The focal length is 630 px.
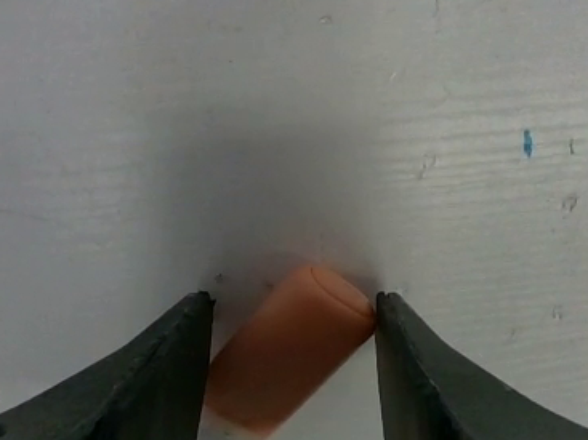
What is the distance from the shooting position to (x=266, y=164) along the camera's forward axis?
0.139 meters

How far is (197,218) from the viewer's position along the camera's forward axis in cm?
14.4

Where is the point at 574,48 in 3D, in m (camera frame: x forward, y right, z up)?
(0.130, 0.061, 0.037)

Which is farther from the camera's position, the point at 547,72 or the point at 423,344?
the point at 547,72

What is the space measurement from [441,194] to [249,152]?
0.148ft

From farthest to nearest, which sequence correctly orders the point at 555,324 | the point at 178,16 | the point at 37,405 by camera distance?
the point at 555,324, the point at 178,16, the point at 37,405

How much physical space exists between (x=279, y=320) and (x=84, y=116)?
0.200 feet

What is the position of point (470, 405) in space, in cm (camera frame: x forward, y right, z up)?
(8.1, 2.3, -2.4)

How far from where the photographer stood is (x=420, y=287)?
0.153 m

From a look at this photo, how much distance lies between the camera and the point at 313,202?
0.143 meters

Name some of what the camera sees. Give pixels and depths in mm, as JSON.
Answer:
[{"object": "orange cap", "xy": [289, 343], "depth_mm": 142}]

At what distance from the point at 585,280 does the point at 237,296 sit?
0.087 meters

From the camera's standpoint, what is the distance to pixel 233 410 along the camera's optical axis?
0.490 feet

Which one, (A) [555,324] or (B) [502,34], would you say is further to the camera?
(A) [555,324]

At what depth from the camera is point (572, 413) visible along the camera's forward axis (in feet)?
0.561

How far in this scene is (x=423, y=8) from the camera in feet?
0.413

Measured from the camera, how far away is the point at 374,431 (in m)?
0.171

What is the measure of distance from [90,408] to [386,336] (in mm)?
50
